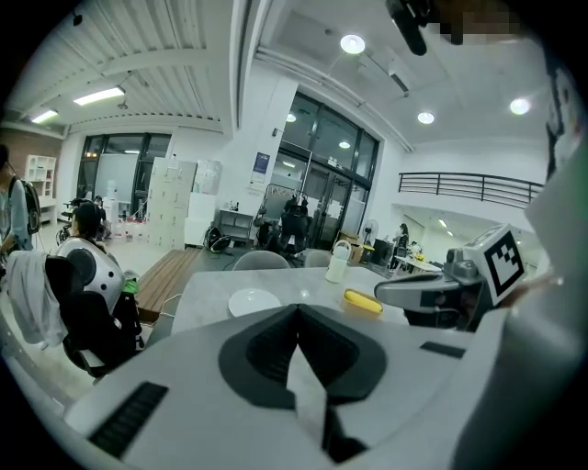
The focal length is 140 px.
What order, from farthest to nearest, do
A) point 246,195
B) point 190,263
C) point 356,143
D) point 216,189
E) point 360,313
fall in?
point 356,143 → point 246,195 → point 216,189 → point 190,263 → point 360,313

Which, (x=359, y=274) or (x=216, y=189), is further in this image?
(x=216, y=189)

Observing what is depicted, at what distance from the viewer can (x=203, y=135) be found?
7.340 feet

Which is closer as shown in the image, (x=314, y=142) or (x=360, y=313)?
(x=360, y=313)

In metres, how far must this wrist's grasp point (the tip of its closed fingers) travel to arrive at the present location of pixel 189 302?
0.394

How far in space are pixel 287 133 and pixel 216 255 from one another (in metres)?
3.396

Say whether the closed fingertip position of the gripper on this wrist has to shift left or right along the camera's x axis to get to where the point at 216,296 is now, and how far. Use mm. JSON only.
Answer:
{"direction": "left", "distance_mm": 254}

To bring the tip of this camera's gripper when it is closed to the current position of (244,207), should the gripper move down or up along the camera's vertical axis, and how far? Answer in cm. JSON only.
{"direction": "up", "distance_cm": 70.3}

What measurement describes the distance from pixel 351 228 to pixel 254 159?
141.06 inches

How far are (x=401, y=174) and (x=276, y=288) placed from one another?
252.36 inches

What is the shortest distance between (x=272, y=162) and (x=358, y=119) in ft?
10.990

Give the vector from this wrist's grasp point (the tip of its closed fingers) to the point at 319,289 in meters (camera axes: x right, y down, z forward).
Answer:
(0.103, 0.178, 0.473)

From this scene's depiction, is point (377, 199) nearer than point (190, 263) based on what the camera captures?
No

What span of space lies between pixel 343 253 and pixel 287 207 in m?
1.751

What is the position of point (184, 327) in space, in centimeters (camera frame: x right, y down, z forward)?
(-25.8, 21.2, 23.9)

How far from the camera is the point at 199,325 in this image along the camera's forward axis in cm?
26.3

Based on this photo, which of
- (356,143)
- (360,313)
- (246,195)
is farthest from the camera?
(356,143)

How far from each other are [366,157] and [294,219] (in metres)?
4.157

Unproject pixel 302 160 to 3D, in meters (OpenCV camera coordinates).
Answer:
(0.231, -2.069, 3.424)

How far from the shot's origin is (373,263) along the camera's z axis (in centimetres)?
406.0

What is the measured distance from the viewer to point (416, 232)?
564.4cm

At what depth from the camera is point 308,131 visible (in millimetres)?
3327

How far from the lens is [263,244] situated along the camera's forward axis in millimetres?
3132

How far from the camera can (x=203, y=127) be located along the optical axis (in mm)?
2141

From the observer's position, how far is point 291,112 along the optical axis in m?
3.021

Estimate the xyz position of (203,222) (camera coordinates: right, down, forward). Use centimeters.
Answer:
(-169.4, -27.4, 231.6)

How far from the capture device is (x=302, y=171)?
3.496 metres
